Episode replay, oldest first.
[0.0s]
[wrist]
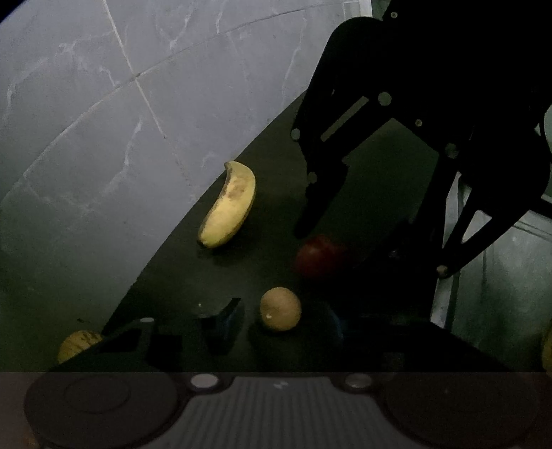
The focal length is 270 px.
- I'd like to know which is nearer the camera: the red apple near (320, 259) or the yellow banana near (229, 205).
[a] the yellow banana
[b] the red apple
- b
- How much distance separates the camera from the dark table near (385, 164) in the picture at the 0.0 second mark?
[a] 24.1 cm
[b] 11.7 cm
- a
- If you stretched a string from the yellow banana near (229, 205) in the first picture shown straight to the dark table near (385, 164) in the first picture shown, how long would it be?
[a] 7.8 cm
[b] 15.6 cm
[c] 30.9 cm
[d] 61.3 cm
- b
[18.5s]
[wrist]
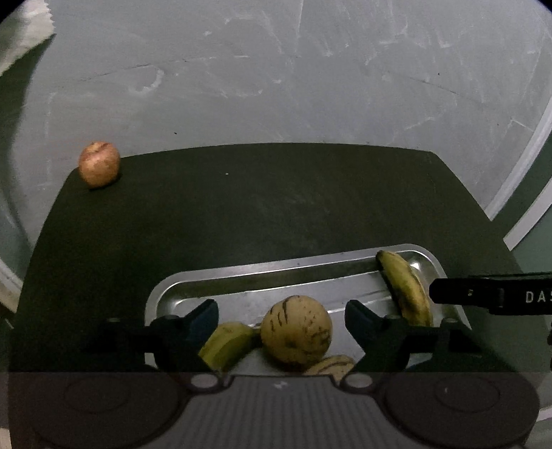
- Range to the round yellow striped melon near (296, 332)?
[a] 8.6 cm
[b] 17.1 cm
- b
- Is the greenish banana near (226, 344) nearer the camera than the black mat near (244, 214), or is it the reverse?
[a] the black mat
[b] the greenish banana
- b
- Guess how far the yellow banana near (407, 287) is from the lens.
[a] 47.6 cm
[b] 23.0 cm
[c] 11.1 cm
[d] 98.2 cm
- b
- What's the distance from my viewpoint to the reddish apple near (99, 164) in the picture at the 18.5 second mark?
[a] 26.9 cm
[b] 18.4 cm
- a
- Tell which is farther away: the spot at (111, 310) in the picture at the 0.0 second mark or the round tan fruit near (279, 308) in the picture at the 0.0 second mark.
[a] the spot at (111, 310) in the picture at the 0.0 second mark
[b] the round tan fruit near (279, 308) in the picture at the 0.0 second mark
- a
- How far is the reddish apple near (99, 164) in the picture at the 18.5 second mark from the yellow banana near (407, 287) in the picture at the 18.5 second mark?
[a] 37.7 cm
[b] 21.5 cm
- a
